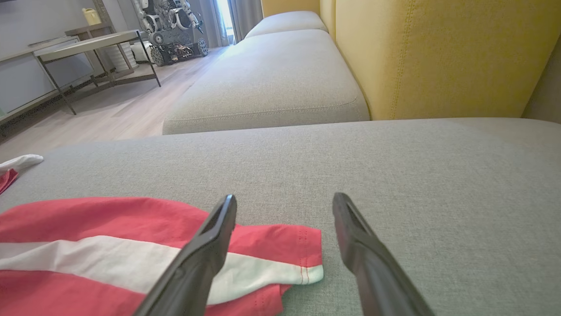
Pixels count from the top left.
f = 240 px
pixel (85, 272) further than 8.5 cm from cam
yes
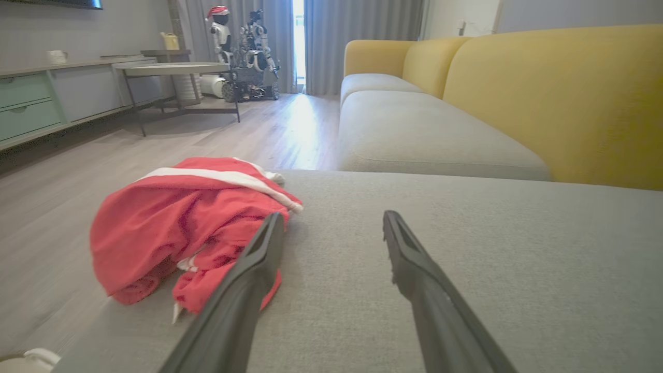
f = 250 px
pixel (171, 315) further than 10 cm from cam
yes
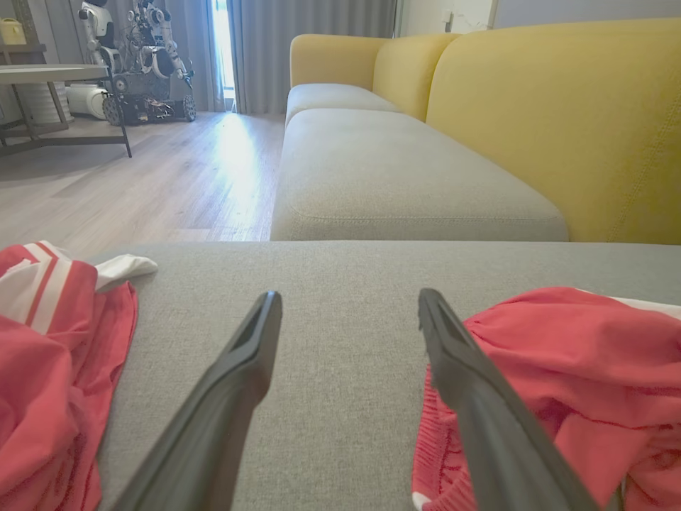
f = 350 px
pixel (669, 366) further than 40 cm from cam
no
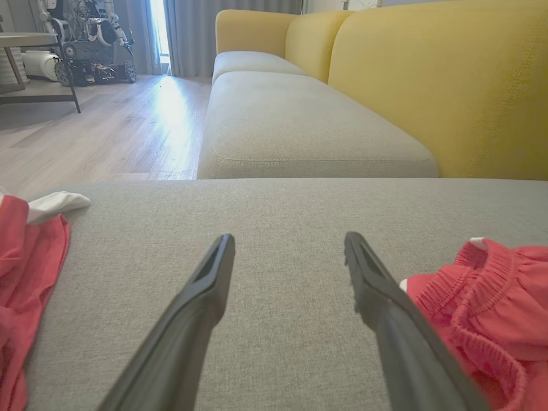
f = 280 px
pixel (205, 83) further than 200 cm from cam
yes
